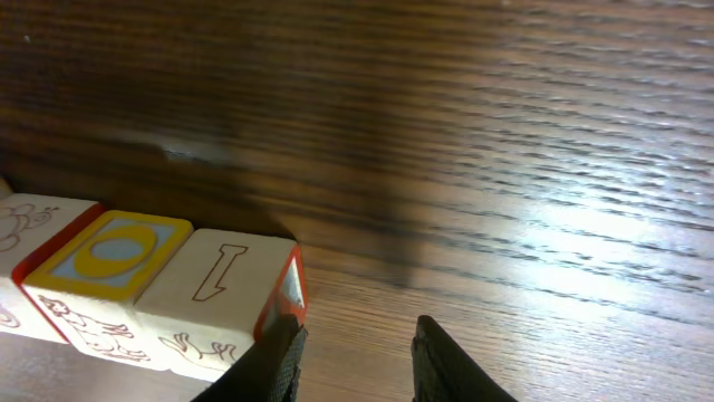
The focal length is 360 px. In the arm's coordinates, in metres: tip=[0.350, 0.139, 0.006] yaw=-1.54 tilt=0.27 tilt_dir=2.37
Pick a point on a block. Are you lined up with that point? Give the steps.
Block: pixel (229, 284)
Going straight down, the gripper lands at: (363, 288)
Error right in the image ≈ -0.030 m
Error up in the image ≈ 0.016 m
Image right, in the arm's axes = (cos(yaw), sin(yaw)) = (cos(-1.54), sin(-1.54)) = (0.031, -1.000)
Image up, in the arm's axes = (-sin(yaw), cos(yaw)) = (1.000, 0.031)
Move = error right × image right + error up × image up = -0.030 × (0.031, -1.000) + 0.016 × (1.000, 0.031) = (0.015, 0.030) m
Target = tip + move = (0.350, 0.139) + (0.015, 0.030) = (0.365, 0.169) m
Length of the move = √(0.015² + 0.030²) = 0.034 m
Lined up (within 0.02 m)? 0.034 ≥ 0.02, so no
